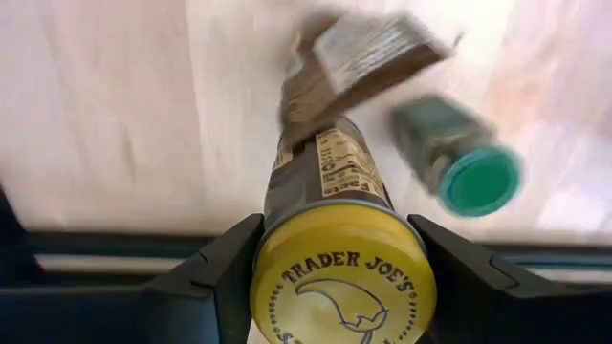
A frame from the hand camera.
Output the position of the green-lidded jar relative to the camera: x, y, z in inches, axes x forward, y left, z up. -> (6.4, -3.3, 0.1)
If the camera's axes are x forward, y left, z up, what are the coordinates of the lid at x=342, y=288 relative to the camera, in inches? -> (2.9, -0.3, -1.1)
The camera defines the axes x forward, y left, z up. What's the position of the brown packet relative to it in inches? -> (5.9, -1.0, 2.3)
